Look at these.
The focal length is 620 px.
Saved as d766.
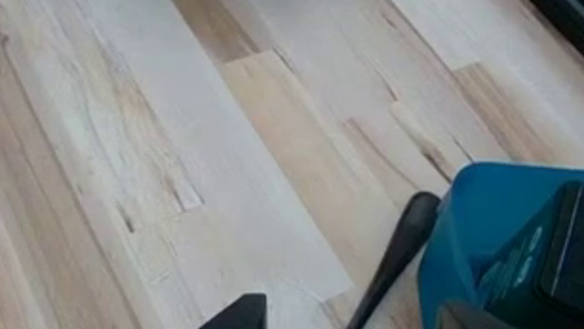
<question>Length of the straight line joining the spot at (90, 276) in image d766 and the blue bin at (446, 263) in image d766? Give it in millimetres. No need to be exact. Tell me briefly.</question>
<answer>Around 155 millimetres, point to point.</answer>
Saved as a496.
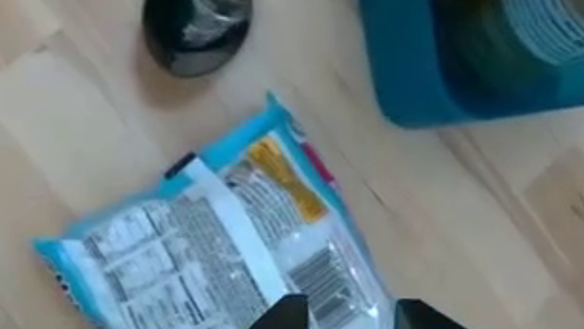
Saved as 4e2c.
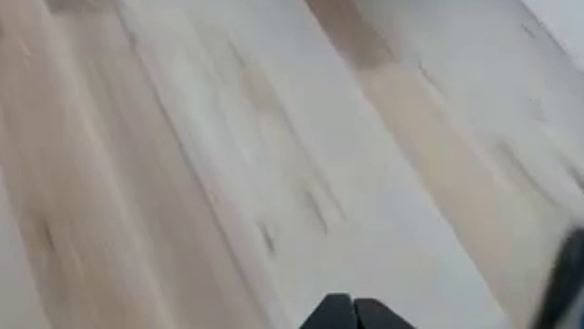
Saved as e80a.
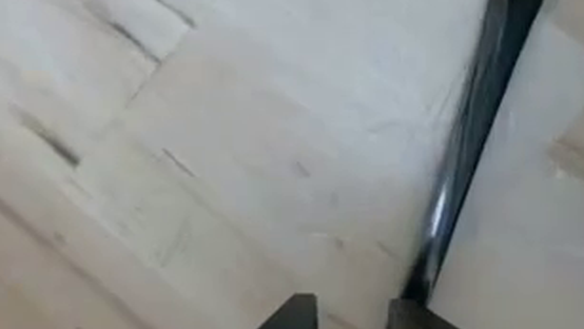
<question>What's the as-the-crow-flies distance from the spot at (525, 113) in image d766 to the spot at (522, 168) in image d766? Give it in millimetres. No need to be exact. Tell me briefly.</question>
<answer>Around 126 millimetres, point to point.</answer>
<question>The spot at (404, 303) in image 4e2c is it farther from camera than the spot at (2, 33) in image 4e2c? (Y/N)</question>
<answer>N</answer>
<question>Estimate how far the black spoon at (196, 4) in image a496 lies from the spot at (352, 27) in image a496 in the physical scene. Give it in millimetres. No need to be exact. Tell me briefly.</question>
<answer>83 millimetres or so.</answer>
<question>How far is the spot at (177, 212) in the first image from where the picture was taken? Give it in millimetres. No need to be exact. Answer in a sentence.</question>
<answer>It's 300 millimetres away.</answer>
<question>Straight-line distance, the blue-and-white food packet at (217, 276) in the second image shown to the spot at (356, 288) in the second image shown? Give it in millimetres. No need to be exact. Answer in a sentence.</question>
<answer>I'd say 57 millimetres.</answer>
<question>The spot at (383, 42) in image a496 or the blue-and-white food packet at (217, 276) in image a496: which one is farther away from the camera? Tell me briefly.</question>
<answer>The spot at (383, 42) in image a496, by depth.</answer>
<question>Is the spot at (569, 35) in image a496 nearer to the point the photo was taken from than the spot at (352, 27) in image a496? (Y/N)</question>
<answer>Y</answer>
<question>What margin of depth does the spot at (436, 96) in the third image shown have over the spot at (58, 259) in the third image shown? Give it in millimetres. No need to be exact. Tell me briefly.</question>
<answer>Estimated 81 millimetres.</answer>
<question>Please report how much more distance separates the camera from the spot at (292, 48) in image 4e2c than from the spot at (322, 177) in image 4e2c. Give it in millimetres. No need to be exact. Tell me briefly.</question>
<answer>Estimated 44 millimetres.</answer>
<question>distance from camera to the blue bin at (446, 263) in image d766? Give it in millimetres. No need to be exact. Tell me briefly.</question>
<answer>Estimated at 247 millimetres.</answer>
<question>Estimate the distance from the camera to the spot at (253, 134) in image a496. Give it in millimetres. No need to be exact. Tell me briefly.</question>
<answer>Close to 256 millimetres.</answer>
